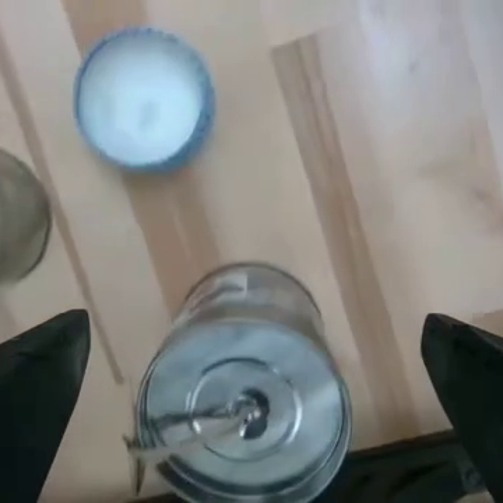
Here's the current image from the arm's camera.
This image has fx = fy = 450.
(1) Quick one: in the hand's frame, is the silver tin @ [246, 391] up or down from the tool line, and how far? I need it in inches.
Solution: down by 1.8
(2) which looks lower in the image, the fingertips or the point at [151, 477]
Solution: the point at [151, 477]
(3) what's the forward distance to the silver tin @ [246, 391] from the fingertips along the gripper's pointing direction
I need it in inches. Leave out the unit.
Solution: 1.4
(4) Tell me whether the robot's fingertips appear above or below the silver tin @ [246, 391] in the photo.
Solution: above
